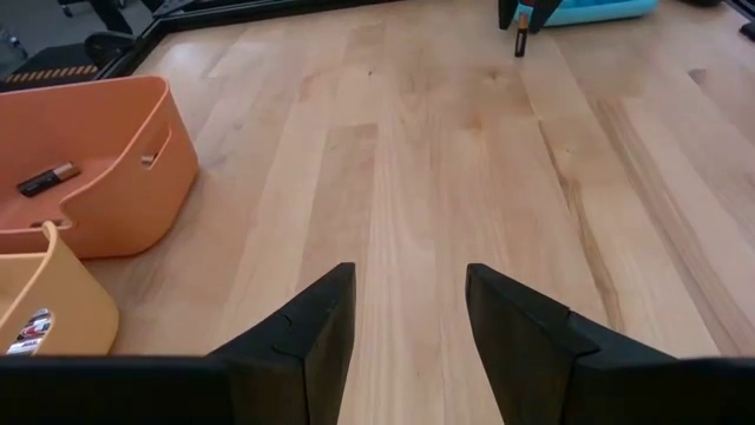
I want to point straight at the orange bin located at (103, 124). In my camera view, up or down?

It has to go up to point at the orange bin located at (103, 124).

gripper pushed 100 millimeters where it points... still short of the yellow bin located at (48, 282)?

no

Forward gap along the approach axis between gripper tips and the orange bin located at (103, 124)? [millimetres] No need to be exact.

Roughly 255 millimeters.

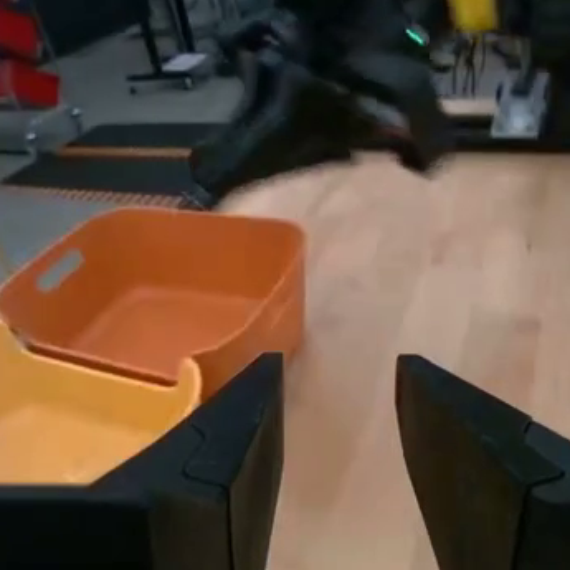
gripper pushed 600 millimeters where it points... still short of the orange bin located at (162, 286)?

no

